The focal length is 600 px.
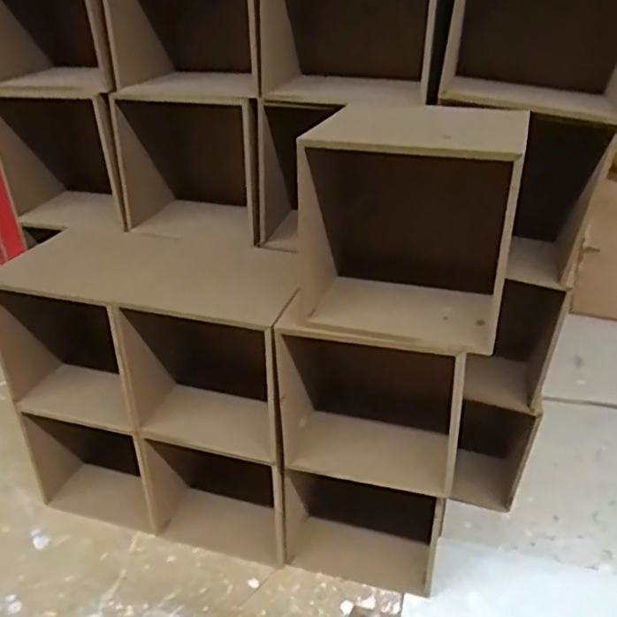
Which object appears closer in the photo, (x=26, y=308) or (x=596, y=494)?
(x=26, y=308)

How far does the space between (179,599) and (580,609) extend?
0.964 ft

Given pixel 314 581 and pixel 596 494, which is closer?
pixel 314 581

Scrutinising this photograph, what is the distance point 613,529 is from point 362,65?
0.442m

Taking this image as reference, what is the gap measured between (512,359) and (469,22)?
269 millimetres

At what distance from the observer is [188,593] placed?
17.86 inches

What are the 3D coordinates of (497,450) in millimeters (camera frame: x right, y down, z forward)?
(181, 136, 577)

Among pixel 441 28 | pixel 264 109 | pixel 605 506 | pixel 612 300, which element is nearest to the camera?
pixel 441 28

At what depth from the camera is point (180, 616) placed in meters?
0.435

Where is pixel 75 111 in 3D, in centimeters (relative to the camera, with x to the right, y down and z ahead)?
(-18.1, -15.3, 46.8)

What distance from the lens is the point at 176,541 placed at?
0.499 m

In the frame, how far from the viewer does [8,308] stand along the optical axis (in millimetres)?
432

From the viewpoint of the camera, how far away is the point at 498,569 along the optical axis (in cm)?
47.2

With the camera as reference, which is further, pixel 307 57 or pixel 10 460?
pixel 10 460

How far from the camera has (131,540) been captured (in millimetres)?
495

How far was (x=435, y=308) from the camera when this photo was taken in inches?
14.56

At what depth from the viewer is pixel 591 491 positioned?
553 millimetres

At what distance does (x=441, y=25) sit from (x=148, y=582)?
0.442 metres

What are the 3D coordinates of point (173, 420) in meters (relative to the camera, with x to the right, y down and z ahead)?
(-0.102, 0.085, 0.457)

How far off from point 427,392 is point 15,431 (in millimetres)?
430

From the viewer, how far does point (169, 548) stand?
49.1cm

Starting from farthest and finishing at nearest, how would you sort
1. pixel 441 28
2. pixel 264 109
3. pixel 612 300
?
pixel 612 300 → pixel 264 109 → pixel 441 28

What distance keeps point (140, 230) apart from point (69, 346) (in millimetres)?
111
